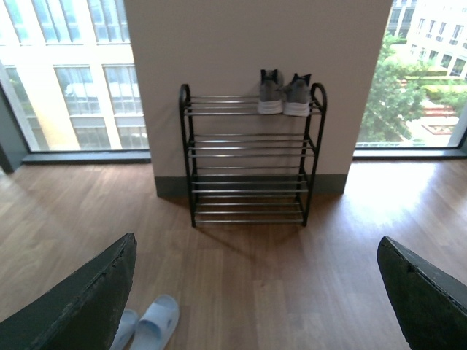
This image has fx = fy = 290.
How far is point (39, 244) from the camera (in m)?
1.106
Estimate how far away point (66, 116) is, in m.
1.616
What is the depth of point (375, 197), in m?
1.336
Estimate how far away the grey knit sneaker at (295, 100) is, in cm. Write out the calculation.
Physical span ≈ 14.3 cm
Endpoints: (295, 115), (297, 75)
Span in pixels = √((297 - 295)² + (115 - 75)²) = 40 px
Depth = focal length × physical span / span in pixels = 290 × 14.3 / 40 = 103.7 cm
